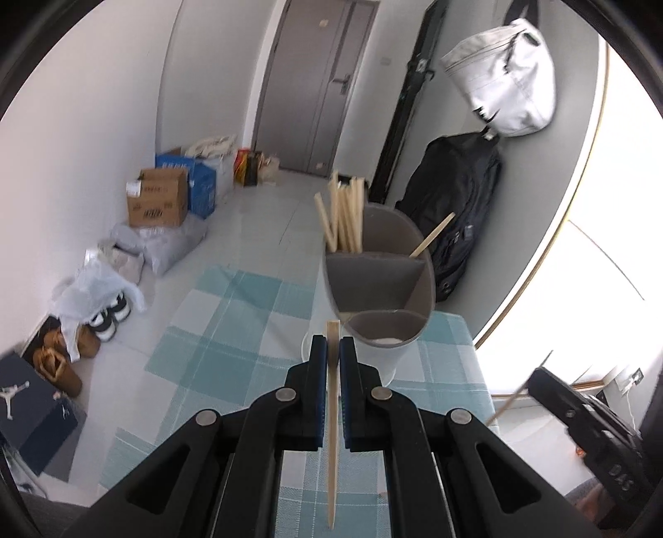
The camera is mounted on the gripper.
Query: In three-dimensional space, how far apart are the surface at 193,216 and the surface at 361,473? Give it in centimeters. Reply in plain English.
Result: I get 124.0 centimeters.
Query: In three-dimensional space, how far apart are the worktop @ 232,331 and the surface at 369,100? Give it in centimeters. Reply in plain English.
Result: I get 240.1 centimeters.
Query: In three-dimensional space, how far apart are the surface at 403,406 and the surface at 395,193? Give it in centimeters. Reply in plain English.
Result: I get 135.6 centimeters.
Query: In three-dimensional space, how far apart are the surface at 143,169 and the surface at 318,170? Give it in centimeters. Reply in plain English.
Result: I get 179.8 centimeters.
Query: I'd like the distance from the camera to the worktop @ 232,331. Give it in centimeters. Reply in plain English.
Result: Estimated at 29.5 centimeters.
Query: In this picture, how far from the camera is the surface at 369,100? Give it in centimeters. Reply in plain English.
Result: It's 188.8 centimeters away.
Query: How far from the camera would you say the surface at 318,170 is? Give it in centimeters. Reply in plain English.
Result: Estimated at 238.6 centimeters.
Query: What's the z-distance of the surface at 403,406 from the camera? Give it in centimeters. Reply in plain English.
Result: Depth: 7.1 centimeters.
